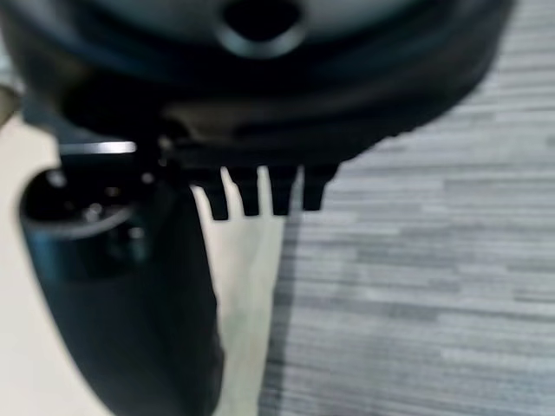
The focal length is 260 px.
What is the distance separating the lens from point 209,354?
11.0 cm

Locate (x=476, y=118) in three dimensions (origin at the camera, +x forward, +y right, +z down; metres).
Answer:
(0.761, 0.579, -0.287)

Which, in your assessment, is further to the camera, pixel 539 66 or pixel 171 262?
pixel 539 66

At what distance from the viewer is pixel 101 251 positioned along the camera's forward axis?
0.06 meters

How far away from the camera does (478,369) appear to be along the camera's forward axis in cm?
50.0

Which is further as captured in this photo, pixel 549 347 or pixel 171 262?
pixel 549 347

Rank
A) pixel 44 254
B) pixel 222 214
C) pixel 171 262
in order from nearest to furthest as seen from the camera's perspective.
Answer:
pixel 44 254 → pixel 171 262 → pixel 222 214

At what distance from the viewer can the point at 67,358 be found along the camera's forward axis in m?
0.26

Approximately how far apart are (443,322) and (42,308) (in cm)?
67.7

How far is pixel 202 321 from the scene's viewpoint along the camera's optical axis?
100mm

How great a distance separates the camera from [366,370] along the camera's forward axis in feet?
1.79

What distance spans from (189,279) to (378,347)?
59.1 cm

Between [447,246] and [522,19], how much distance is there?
92.4 cm

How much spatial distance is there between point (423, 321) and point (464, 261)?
0.17 metres

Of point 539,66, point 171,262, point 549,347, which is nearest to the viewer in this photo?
point 171,262

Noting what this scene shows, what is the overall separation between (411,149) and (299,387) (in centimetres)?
69.8

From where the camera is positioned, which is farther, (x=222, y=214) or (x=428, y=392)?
(x=428, y=392)

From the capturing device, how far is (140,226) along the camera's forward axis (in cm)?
6.2

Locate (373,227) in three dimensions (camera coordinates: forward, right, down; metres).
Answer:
(0.692, 0.254, 0.028)

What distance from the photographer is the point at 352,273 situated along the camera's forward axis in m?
0.65

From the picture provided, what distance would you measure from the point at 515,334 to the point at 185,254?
0.69 meters

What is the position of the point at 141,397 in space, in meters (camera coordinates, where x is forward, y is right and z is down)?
(0.101, -0.052, 0.070)

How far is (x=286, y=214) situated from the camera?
13.7 centimetres
